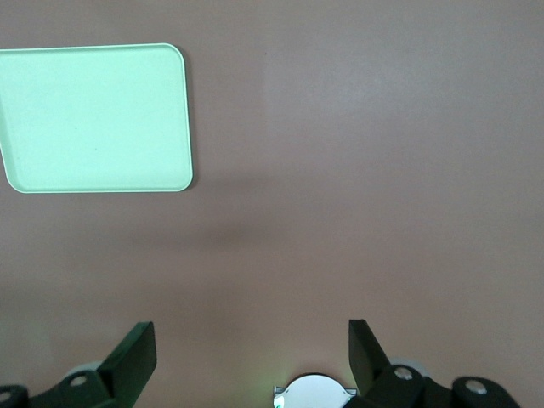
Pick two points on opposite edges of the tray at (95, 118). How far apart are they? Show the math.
True span ≈ 26.6 cm
Edge pixels: (91, 47), (97, 191)
Span in pixels = √((97 − 91)² + (191 − 47)²) = 144 px
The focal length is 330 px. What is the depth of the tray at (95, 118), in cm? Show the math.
Depth = focal length × true span ÷ span in pixels = 330 × 26.6 ÷ 144 = 61.0 cm
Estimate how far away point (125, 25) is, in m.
0.575
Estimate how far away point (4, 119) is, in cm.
62.8
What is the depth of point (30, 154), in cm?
64.1
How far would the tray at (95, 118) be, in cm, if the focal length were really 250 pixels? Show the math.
Depth = focal length × true span ÷ span in pixels = 250 × 26.6 ÷ 144 = 46.2 cm
